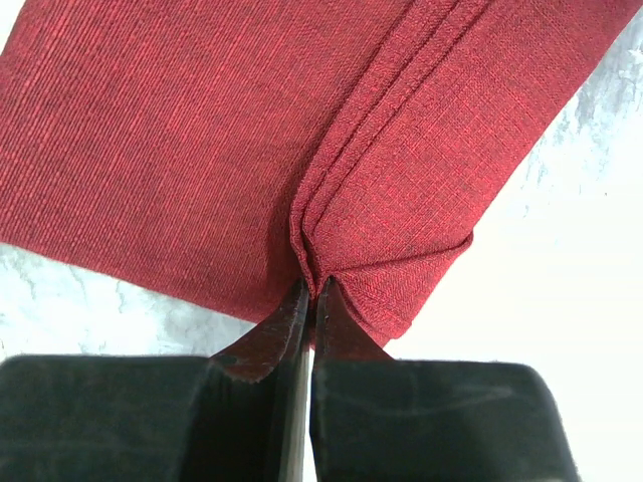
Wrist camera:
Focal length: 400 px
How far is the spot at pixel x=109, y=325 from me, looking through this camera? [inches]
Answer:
5.9 inches
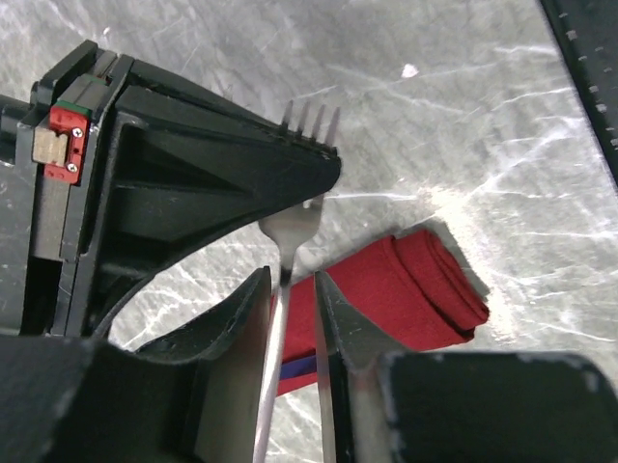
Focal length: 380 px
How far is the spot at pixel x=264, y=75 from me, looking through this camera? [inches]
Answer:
10.9 inches
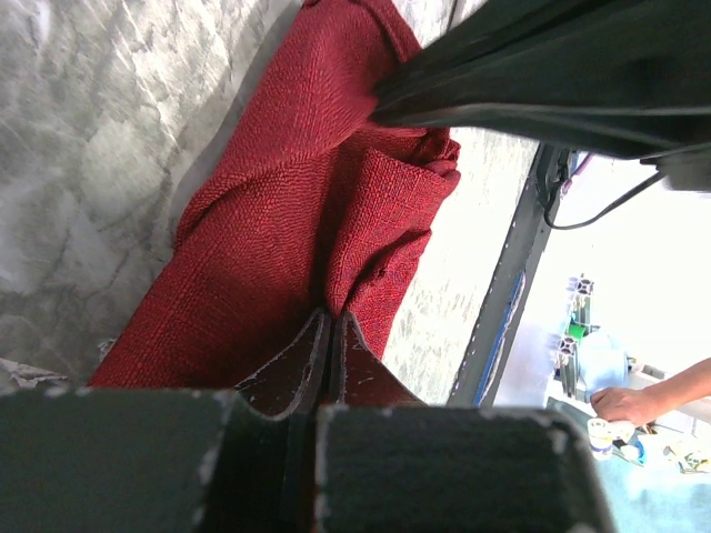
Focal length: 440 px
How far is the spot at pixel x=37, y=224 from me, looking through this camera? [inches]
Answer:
3.4 inches
